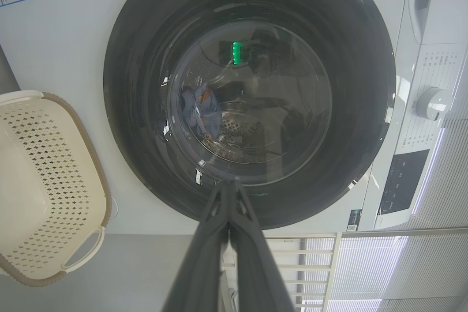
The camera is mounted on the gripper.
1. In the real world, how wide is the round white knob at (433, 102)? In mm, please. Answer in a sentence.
In reality, the round white knob at (433, 102) is 59 mm wide.
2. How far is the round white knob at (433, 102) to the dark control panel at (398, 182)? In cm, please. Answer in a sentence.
The Euclidean distance from the round white knob at (433, 102) to the dark control panel at (398, 182) measures 17.3 cm.
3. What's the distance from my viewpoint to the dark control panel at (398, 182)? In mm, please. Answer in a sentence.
The range from the camera to the dark control panel at (398, 182) is 457 mm.
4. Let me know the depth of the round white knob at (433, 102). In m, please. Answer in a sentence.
The camera sees the round white knob at (433, 102) at a depth of 0.369 m.
